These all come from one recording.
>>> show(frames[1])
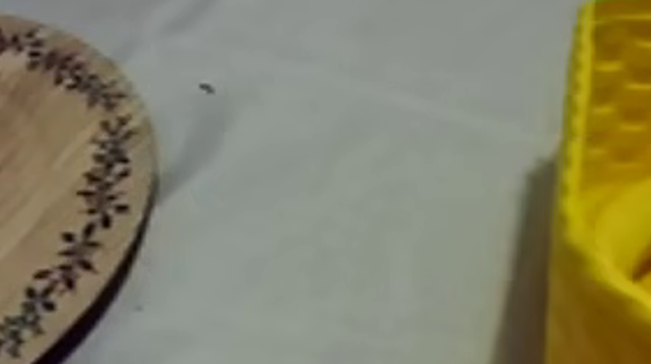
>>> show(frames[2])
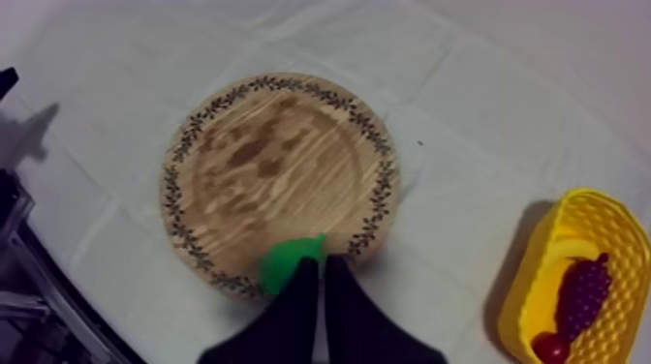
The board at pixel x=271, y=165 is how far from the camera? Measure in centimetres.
46.3

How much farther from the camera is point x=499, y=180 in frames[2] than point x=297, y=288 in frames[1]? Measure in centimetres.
10.9

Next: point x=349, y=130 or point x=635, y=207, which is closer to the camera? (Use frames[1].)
point x=635, y=207

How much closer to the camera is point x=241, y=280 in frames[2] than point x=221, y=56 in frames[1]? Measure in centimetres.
7.4

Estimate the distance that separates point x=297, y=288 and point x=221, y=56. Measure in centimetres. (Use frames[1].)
17.1

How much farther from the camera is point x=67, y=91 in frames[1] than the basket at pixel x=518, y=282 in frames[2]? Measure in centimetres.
6.2

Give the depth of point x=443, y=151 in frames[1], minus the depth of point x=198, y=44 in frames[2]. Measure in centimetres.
-9.6

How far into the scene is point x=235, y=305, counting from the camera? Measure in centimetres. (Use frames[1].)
34.9

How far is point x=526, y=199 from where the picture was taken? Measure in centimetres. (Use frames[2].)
45.9

